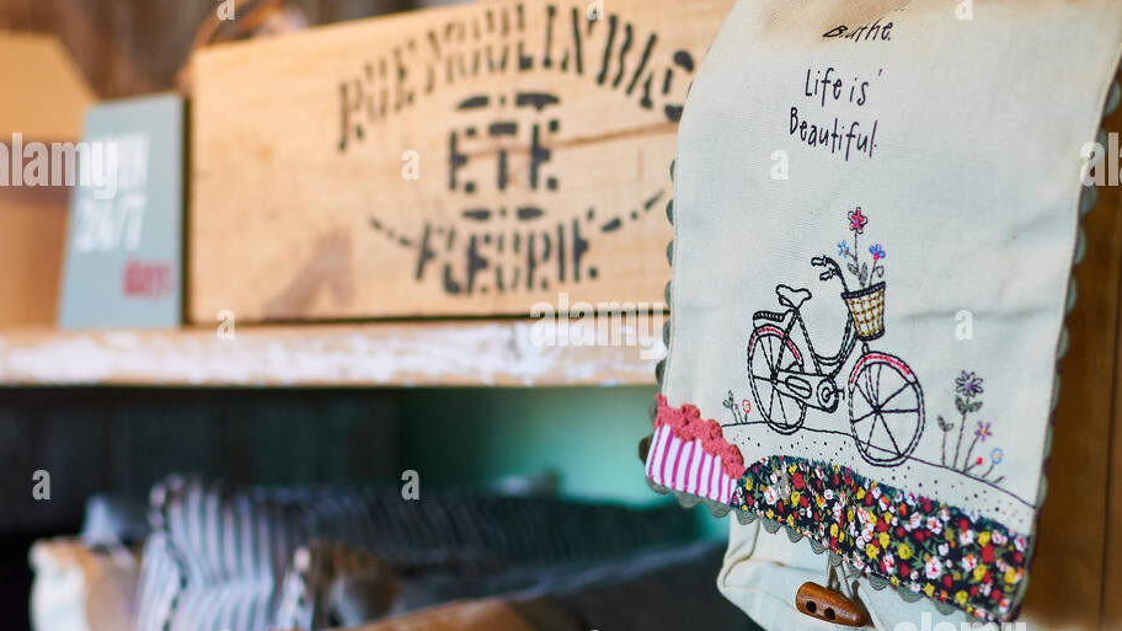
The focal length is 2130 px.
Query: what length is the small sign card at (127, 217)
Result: around 0.16 m
